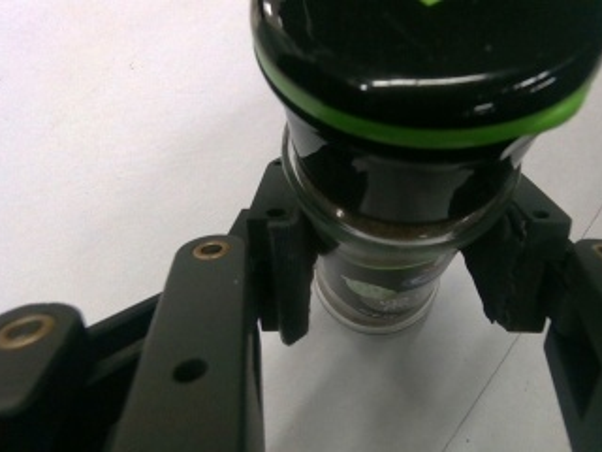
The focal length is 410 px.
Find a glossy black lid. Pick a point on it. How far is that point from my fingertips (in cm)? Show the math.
Where the fingertips would meet: at (379, 208), depth ≈ 10.8 cm
Glossy black lid: at (401, 64), depth ≈ 3.7 cm
Ahead = object depth - fingertip depth = 3.7 - 10.8 = -7.1 cm
Right of the fingertips ≈ -0.1 cm
Down from the fingertips ≈ -1.0 cm
Distance = sqrt(ahead^2 + right^2 + down^2) = sqrt((-7.1)^2 + (-0.1)^2 + (-1.0)^2) = 7.2 cm
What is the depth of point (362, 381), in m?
0.128
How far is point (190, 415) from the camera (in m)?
0.037
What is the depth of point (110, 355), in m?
0.055
